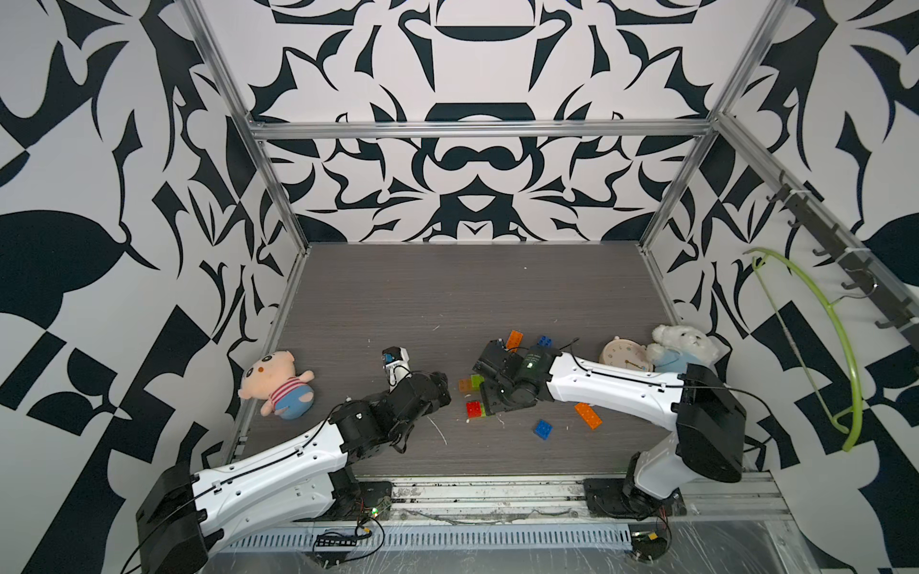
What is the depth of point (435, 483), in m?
0.783
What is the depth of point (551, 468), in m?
0.799
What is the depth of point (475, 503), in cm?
76.0
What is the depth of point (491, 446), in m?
0.827
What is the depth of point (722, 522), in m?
0.737
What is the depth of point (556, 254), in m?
1.233
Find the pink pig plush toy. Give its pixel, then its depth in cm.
(289, 393), 82.7 cm
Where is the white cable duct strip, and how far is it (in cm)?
(597, 533), 72.2 cm
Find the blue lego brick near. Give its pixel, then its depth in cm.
(543, 430), 82.9 cm
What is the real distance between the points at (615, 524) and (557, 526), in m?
0.117
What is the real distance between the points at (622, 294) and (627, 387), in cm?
70.2
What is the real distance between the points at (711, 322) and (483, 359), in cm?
70.3
